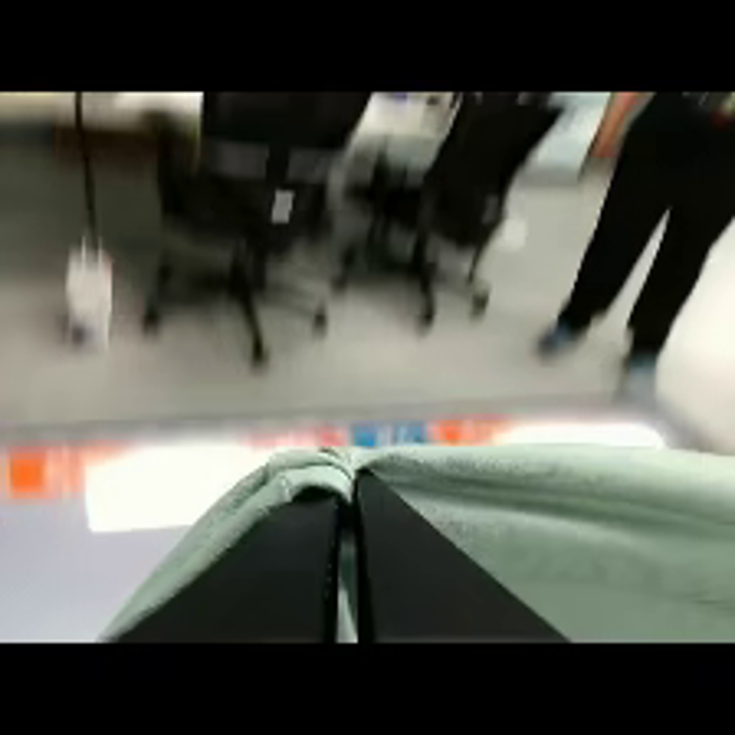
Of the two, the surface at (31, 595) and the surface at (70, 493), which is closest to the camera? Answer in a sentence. Of the surface at (70, 493) and the surface at (31, 595), the one nearer the lens is the surface at (31, 595).
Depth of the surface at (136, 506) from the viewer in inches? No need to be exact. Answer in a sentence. The surface at (136, 506) sits 37 inches from the camera.
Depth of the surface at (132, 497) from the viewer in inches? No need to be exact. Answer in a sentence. From where the picture was taken, the surface at (132, 497) is about 37 inches away.
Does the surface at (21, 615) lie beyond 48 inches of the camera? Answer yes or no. no
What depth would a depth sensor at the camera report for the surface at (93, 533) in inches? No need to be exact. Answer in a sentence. The camera's distance to the surface at (93, 533) comes out to 35 inches.
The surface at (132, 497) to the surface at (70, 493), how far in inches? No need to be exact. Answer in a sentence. The surface at (132, 497) and the surface at (70, 493) sit about 3 inches from each other.
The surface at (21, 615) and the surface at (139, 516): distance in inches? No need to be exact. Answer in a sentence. Measured in 3D, the distance from the surface at (21, 615) to the surface at (139, 516) is 7 inches.
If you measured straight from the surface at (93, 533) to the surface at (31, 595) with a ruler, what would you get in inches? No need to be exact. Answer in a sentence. The surface at (31, 595) lies at a distance from the surface at (93, 533) of about 4 inches.
